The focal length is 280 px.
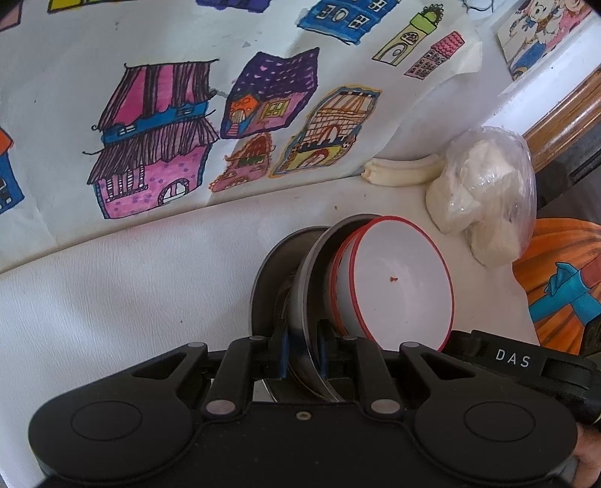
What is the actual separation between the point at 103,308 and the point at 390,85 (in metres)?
0.27

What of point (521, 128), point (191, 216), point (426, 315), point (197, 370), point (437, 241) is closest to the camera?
point (197, 370)

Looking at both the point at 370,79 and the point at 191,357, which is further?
the point at 370,79

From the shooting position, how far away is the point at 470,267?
378 millimetres

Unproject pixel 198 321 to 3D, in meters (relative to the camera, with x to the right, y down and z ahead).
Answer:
(-0.068, 0.041, 0.170)

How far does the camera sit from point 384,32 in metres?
0.13

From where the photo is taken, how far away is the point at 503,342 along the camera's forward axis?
127 mm

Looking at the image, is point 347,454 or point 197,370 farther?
point 197,370

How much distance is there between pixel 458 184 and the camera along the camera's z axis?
1.039ft

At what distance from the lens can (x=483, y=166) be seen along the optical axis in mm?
287

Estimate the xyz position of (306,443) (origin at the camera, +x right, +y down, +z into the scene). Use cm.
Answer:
(0.1, 3.7, 4.8)

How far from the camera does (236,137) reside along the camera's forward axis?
0.16 meters

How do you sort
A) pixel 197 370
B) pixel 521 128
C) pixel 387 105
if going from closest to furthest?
pixel 197 370 < pixel 387 105 < pixel 521 128

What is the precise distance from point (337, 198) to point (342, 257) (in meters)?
0.15

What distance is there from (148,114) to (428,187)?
36.5cm

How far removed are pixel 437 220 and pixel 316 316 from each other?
0.988ft

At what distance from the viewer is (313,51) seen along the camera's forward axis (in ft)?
0.41

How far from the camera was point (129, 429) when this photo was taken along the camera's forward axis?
0.04m

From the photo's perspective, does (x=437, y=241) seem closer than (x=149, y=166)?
No

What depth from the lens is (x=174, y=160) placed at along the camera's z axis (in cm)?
15.1

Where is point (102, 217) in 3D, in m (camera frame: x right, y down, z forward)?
(-0.131, -0.027, 0.148)

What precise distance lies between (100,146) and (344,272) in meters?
0.14

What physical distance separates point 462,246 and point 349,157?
0.25 metres
